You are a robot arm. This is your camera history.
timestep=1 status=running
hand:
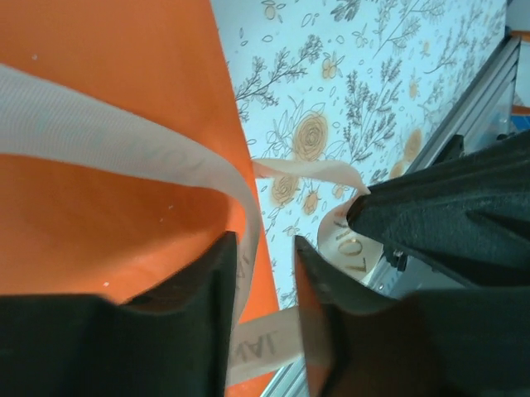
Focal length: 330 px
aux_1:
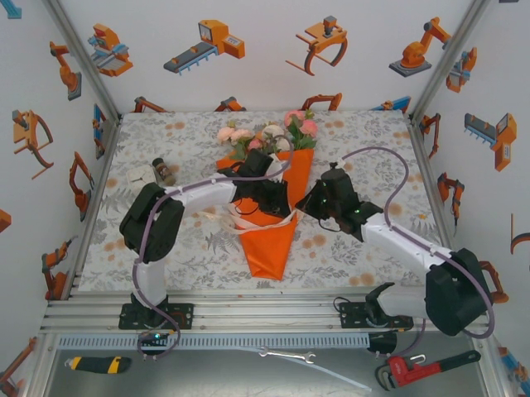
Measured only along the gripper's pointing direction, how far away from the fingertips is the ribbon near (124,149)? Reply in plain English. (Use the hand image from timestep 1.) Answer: The along-axis distance from the fingertips to the ribbon near (124,149) works out to 1.8 cm.
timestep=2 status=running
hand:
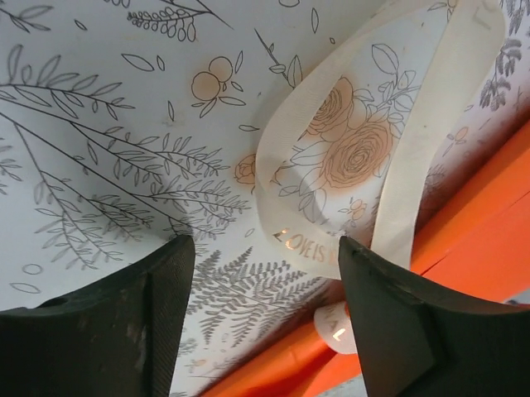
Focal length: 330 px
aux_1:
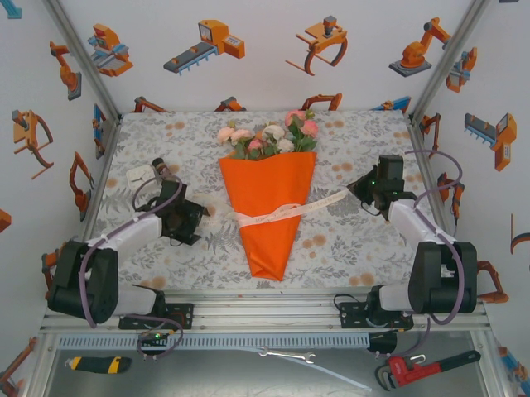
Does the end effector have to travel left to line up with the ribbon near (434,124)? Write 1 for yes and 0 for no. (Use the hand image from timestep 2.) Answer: 0
